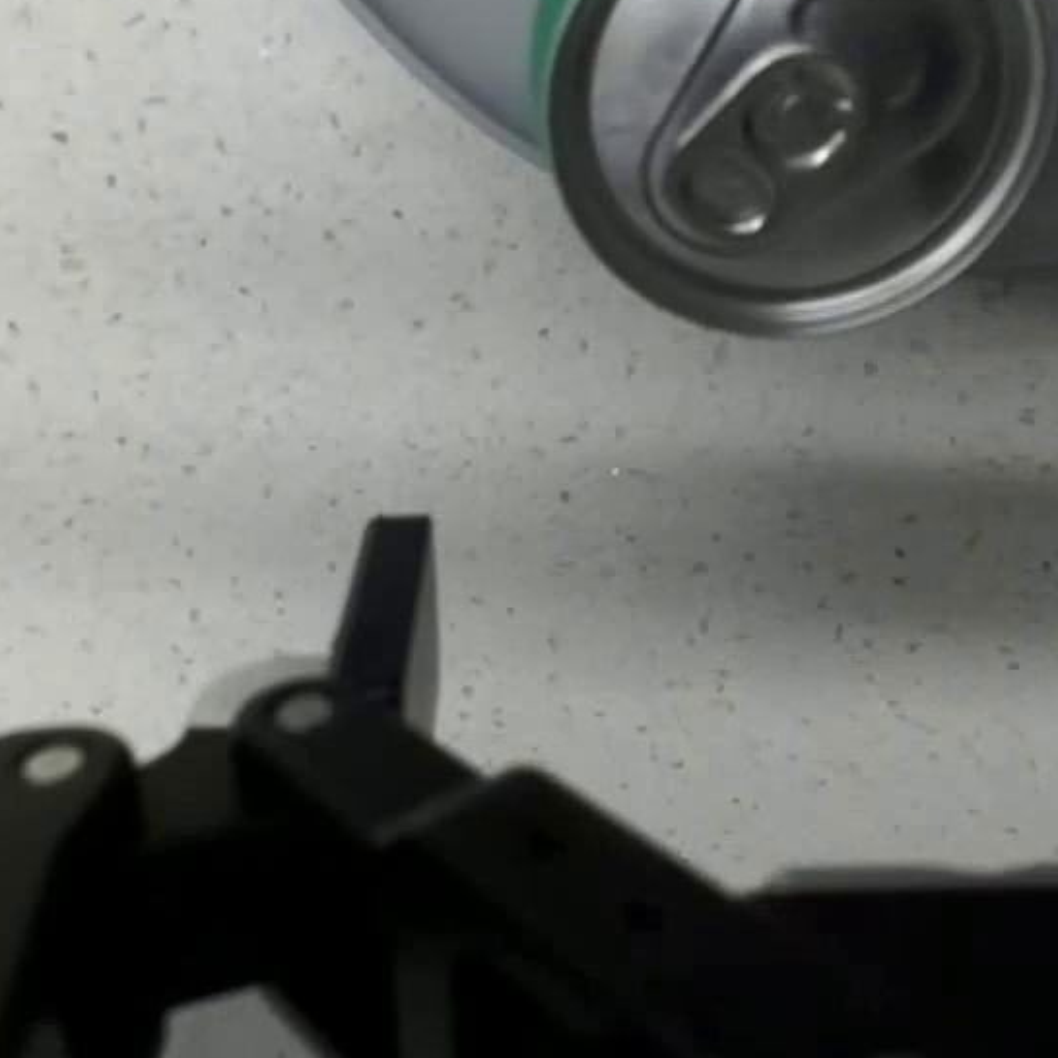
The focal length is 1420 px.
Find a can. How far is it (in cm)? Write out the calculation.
Location: (793, 45)
Endpoints: (534, 29), (1049, 29)
Size in pixels = 1049 − 534 = 515 px
True size ≈ 5.2 cm
Depth = focal length × true size / size in pixels = 1420 × 5.2 / 515 = 14.3 cm
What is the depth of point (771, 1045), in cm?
7.2
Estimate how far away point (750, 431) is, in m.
0.29
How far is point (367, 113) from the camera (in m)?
0.26
